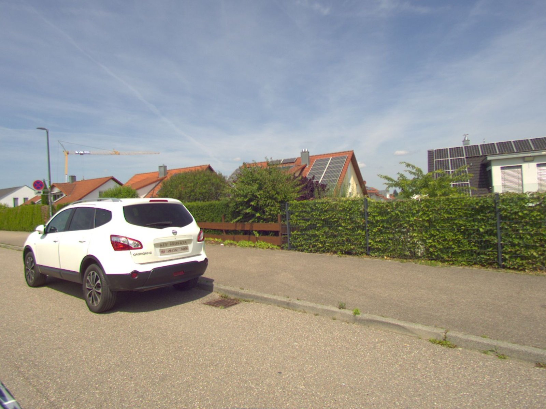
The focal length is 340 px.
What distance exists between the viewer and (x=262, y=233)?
1055 cm

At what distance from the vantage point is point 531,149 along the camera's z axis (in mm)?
24407

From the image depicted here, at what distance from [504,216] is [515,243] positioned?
1.65ft

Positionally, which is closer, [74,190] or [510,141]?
[510,141]

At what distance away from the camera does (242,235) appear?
10.8 meters

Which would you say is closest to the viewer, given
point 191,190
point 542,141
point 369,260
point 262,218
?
point 369,260

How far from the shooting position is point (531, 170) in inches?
834

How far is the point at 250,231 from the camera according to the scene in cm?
1044

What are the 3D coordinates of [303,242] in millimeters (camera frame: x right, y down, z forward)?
(806, 991, 9153)

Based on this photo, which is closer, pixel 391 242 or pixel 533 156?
pixel 391 242

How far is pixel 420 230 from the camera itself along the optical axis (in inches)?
294

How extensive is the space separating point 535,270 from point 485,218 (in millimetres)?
1123

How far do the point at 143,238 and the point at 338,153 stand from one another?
28936mm

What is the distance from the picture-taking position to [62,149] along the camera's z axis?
241 feet

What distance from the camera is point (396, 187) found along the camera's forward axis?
15.3m

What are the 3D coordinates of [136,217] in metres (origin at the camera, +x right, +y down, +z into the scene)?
(-1.95, 0.18, 4.73)

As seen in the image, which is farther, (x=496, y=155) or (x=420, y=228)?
(x=496, y=155)

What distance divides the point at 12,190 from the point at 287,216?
2652 inches

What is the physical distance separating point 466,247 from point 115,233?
6377 millimetres

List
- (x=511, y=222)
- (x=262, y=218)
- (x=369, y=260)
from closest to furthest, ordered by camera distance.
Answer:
(x=511, y=222) → (x=369, y=260) → (x=262, y=218)

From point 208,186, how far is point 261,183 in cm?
423

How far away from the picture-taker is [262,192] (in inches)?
400

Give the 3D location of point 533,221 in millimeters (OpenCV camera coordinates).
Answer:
(4551, 286, 6281)
